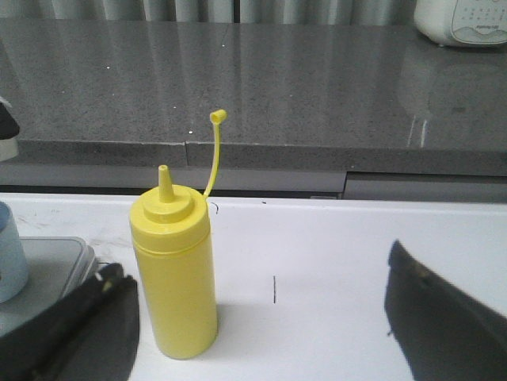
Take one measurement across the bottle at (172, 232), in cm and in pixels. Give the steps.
Physical size ≈ 6.0 cm
Endpoints: (131, 231), (210, 234)
Apparent size = √((210 − 131)² + (234 − 231)²) = 79 px
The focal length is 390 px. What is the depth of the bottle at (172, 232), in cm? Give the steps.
Depth = focal length × physical size ÷ apparent size = 390 × 6.0 ÷ 79 = 29.6 cm
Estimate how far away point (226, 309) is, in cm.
42.0
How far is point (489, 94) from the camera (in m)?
0.65
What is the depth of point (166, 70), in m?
0.74
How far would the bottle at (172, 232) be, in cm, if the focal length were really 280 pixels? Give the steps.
Depth = focal length × physical size ÷ apparent size = 280 × 6.0 ÷ 79 = 21.3 cm
